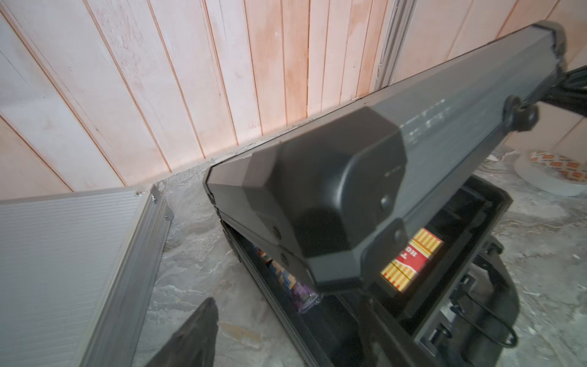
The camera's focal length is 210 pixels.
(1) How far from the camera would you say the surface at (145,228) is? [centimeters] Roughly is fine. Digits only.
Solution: 24
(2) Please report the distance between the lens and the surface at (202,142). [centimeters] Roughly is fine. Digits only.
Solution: 42
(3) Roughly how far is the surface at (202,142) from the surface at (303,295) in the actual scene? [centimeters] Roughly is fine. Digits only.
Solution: 34
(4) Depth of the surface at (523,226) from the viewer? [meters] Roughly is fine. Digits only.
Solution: 0.30
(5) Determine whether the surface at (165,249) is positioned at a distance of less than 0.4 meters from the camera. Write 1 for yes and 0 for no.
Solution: 1
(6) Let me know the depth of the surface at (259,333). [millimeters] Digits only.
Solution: 213
